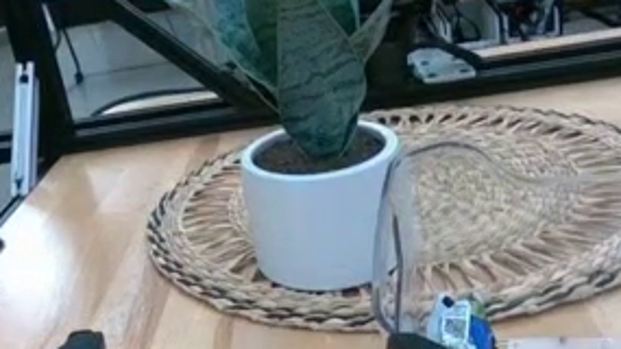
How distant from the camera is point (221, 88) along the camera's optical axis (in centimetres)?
74.6

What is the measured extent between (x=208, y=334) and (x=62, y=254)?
0.190m

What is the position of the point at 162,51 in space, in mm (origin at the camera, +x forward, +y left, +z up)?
(724, 155, 127)

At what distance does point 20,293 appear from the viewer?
1.575 feet

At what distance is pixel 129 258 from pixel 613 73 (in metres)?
0.507

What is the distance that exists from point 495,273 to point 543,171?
0.499 feet

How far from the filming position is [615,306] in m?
0.397

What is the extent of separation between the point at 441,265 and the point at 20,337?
10.65 inches

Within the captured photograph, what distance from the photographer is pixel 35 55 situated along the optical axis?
71.7cm

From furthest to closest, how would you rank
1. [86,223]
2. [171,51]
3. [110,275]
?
[171,51]
[86,223]
[110,275]

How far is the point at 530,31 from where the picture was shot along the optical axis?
7.865 ft

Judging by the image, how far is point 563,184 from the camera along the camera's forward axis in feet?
1.758

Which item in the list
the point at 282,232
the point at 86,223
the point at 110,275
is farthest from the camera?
the point at 86,223

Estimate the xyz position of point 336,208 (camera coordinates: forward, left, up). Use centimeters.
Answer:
(42.2, -1.3, -2.0)

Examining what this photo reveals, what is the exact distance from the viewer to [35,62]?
2.357 feet

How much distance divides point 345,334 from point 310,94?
13.4 cm

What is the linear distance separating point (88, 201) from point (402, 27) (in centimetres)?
35.1

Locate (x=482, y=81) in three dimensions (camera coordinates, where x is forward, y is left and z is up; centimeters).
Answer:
(75.0, -16.3, 8.9)

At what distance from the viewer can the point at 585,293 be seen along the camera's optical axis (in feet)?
1.333

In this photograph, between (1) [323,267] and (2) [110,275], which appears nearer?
(1) [323,267]

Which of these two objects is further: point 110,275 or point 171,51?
point 171,51

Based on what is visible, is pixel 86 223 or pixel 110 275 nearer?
pixel 110 275

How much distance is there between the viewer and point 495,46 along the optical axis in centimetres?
86.2
